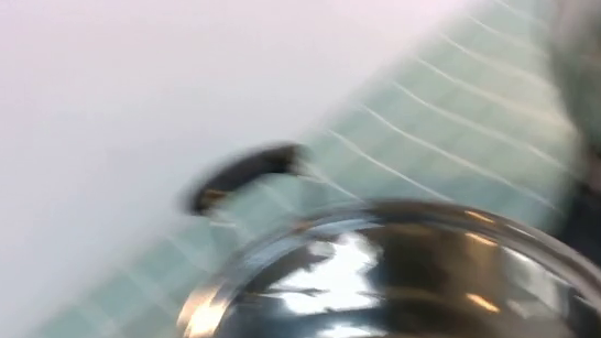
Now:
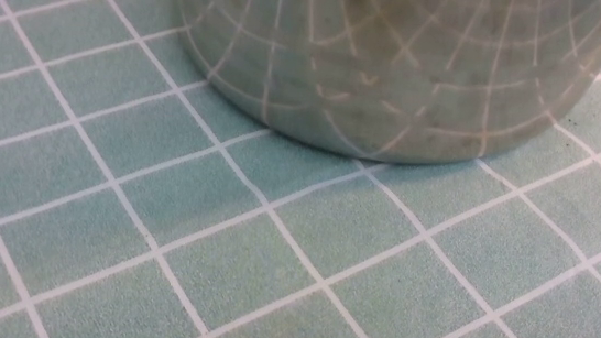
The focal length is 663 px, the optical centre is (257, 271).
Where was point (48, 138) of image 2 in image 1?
out of view
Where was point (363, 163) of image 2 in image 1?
out of view
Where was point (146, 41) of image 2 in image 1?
out of view
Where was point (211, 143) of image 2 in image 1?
out of view
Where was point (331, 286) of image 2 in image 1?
out of view
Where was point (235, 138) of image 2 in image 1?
out of view
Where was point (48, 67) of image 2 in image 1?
out of view
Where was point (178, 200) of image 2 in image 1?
out of view
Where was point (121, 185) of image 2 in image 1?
out of view
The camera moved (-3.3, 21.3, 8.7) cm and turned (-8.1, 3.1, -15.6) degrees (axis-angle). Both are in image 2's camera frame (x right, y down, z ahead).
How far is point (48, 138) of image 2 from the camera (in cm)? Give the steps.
In image 1: out of view, so can't triangulate
Estimated depth ≈ 29.0 cm
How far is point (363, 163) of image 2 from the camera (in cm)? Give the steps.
In image 1: out of view, so can't triangulate
Estimated depth ≈ 29.9 cm
